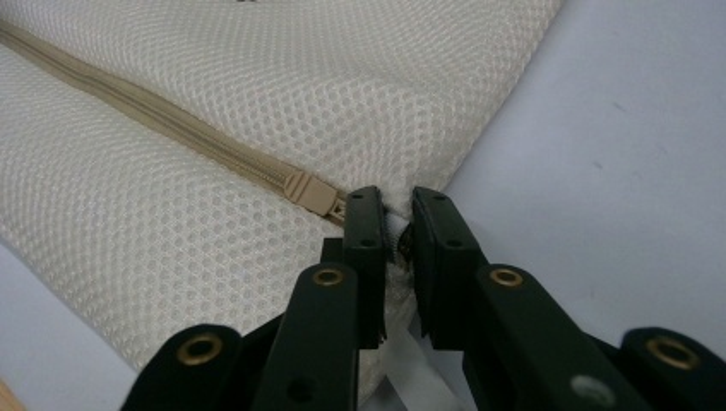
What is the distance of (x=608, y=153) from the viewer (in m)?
0.126

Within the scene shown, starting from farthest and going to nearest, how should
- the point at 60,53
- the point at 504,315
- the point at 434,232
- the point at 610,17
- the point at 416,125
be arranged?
the point at 60,53 > the point at 610,17 > the point at 416,125 > the point at 434,232 > the point at 504,315

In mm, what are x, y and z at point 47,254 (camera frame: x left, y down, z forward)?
(110, 17, 129)

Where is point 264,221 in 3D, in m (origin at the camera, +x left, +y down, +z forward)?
(0.029, 0.004, 0.110)

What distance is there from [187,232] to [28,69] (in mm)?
165

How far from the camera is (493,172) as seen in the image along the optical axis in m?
0.131

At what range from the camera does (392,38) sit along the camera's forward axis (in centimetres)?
14.9

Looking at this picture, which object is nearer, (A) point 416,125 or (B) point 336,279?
(B) point 336,279

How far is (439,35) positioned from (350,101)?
0.053 m

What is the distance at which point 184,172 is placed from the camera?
129mm

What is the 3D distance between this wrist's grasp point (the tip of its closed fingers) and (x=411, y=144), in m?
0.027

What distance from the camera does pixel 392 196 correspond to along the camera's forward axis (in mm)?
107

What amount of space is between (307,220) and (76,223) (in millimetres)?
82

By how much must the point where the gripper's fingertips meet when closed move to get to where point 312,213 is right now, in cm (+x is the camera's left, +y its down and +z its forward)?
(2.4, -0.6, 0.2)

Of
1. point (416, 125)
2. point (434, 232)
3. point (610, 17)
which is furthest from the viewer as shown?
point (610, 17)

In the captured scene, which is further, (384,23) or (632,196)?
(384,23)

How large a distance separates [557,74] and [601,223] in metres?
0.060

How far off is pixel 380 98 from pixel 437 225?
0.050m

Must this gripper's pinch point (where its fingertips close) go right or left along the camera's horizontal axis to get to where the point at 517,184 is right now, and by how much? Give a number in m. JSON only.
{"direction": "right", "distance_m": 0.045}

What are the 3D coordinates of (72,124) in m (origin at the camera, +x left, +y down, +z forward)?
(0.126, -0.036, 0.161)

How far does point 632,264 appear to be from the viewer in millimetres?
111

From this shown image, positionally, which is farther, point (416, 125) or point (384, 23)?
point (384, 23)

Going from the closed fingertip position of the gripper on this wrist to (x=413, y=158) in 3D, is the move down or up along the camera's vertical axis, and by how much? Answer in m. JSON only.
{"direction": "up", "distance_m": 0.022}

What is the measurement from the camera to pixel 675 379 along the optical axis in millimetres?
50

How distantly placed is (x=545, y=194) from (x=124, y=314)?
0.138 m

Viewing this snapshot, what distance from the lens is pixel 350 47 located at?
0.491 ft

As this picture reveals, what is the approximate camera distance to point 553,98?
140mm
